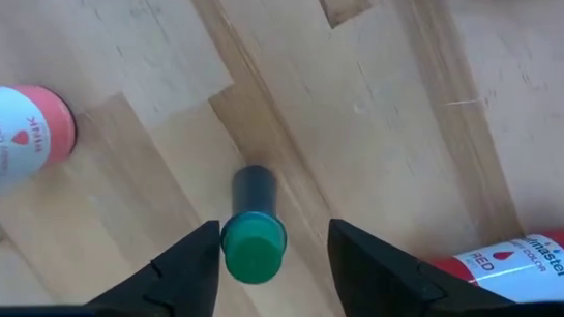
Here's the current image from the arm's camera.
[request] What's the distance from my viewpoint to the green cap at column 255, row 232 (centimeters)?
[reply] 9.3
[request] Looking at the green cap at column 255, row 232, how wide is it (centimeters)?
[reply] 1.7
